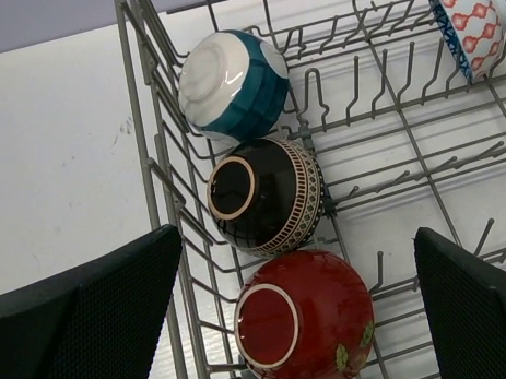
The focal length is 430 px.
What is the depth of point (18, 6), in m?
0.52
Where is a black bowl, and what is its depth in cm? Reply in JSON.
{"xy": [266, 192], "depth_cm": 35.0}
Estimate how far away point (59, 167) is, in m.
0.50
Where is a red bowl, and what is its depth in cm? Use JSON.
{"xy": [304, 318], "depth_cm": 30.3}
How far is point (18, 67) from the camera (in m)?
0.56
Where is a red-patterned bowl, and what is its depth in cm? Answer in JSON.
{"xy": [466, 20], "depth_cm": 40.1}
